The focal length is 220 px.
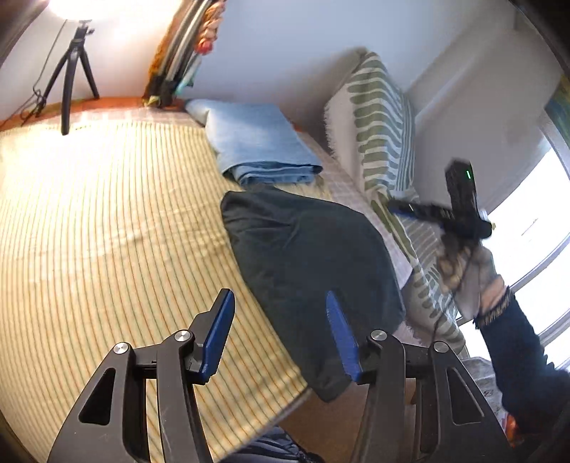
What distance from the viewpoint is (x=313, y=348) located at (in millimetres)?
220

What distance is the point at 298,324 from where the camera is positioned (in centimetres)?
23.1

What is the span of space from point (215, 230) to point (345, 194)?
1.317 ft

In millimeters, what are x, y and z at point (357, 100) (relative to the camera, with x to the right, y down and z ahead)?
(255, -453, 595)

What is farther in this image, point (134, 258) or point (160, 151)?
point (160, 151)

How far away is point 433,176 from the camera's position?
112.8cm

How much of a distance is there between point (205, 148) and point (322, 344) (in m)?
0.359

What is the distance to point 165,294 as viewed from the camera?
0.187 metres

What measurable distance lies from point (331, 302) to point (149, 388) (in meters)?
0.166

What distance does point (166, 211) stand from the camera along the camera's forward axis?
24.1cm

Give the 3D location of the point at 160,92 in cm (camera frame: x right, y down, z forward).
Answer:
(-25.2, -29.8, 32.8)

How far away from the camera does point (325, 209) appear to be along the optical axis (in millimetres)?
344

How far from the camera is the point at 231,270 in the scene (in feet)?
0.807

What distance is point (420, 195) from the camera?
3.983ft

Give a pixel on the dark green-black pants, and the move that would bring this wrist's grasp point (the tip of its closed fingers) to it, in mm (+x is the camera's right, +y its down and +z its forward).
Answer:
[303,256], offset (28, -7, 149)

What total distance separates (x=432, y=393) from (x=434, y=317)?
67.0cm

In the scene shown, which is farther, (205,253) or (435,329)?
(435,329)

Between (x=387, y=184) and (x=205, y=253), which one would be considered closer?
(x=205, y=253)

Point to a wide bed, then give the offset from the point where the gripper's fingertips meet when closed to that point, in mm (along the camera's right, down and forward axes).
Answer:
(107, 214), offset (-199, -59, 60)
